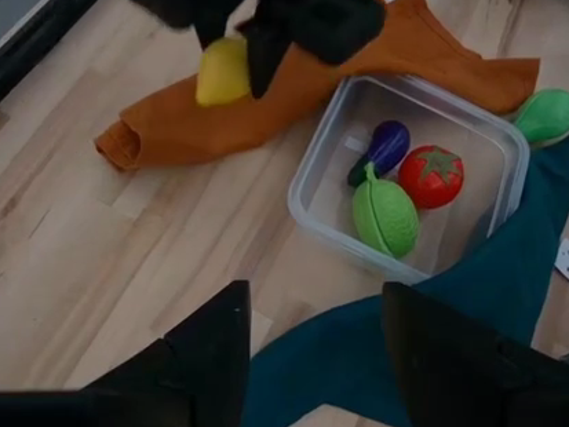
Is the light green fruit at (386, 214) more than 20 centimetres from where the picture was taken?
yes
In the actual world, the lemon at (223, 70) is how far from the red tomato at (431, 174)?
19.1 centimetres
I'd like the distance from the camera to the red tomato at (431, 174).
38.0 centimetres
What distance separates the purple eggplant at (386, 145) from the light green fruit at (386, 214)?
7.3 centimetres
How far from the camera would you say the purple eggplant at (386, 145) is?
40.0 centimetres
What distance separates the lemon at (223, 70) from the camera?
32.0 centimetres
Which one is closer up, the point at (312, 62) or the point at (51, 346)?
the point at (51, 346)
